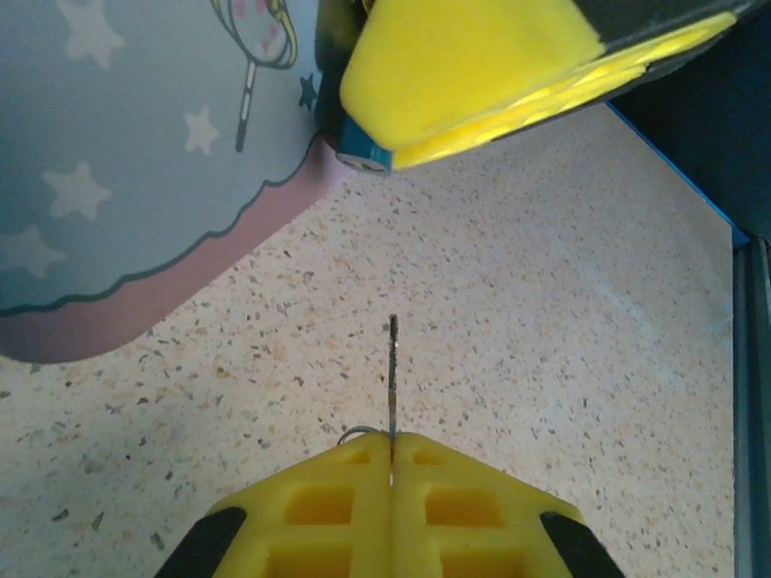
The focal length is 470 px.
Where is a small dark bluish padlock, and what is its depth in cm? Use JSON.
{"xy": [362, 155], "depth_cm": 8.7}
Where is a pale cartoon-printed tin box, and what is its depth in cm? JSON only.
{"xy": [110, 180], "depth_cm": 6.2}
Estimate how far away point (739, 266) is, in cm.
52.9
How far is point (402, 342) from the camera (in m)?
0.188
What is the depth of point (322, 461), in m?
0.078
